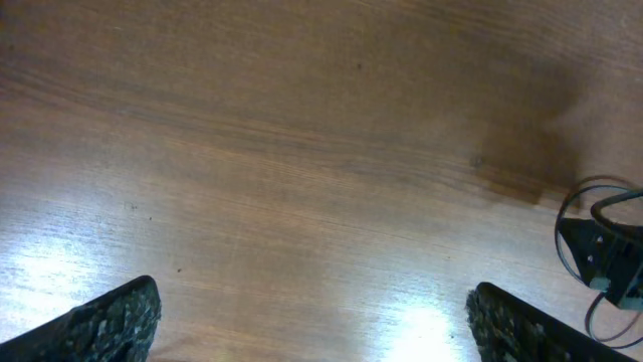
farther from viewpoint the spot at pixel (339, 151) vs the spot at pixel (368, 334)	spot at pixel (368, 334)
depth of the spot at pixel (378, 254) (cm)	38.7
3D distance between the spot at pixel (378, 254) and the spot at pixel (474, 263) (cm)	12.2
